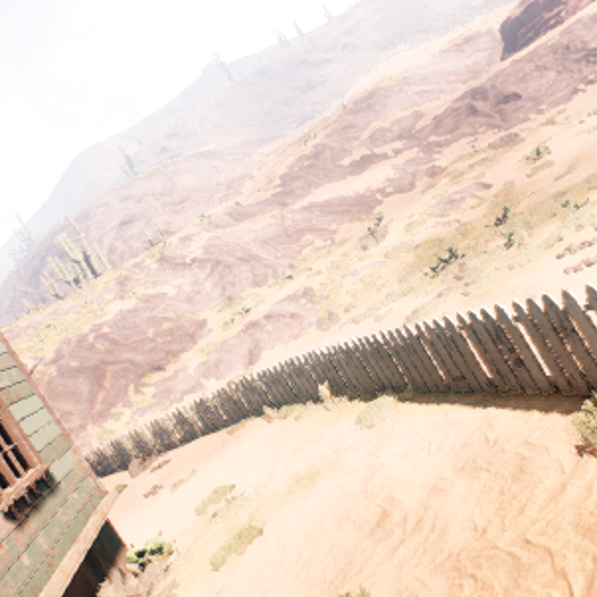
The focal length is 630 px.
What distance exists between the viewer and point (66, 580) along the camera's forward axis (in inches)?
241

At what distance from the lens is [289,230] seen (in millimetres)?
33897

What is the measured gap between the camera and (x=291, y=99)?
261 feet

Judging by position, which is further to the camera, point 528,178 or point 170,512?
point 528,178

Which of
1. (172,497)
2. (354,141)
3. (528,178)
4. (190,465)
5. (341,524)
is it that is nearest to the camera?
(341,524)

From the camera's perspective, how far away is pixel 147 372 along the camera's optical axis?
86.6 feet

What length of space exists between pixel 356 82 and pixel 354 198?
142 feet

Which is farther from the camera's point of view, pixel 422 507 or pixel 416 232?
pixel 416 232

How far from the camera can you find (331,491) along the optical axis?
7160 mm

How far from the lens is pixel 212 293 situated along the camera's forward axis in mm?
30486

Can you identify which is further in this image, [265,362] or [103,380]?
[103,380]

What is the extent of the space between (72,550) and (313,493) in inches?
105

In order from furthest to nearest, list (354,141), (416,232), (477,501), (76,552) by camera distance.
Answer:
1. (354,141)
2. (416,232)
3. (76,552)
4. (477,501)

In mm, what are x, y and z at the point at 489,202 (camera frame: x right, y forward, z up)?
(6842, 22339, 3424)

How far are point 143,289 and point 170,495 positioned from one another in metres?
22.8

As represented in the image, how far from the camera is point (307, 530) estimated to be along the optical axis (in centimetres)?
649

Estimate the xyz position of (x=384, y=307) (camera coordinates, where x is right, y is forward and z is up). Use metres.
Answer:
(2.47, 17.78, -0.24)

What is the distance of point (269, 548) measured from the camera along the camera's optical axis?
6558 mm

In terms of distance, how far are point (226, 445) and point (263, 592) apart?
286 inches

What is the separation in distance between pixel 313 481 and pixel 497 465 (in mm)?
2966

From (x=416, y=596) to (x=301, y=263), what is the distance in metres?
26.4

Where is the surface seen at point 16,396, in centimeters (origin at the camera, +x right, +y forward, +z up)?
(-343, 787, -120)

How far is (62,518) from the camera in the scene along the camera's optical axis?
7059mm
